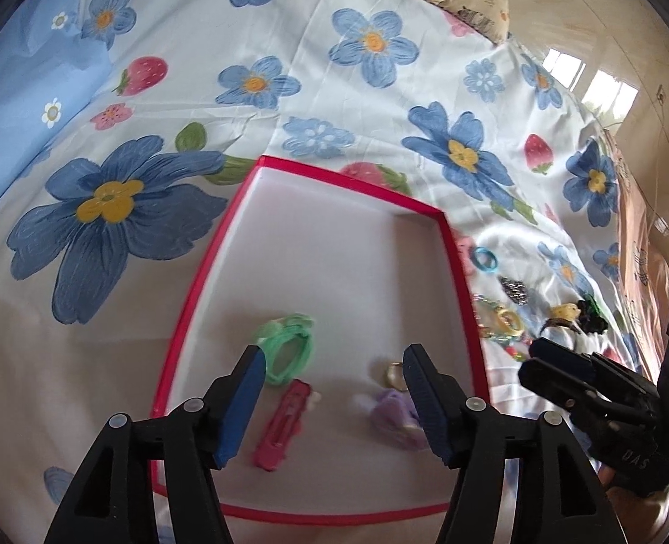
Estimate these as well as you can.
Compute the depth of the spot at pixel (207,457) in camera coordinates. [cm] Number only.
6

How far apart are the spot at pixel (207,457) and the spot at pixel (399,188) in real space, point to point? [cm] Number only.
38

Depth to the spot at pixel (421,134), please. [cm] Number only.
49

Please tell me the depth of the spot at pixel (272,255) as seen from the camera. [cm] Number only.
22

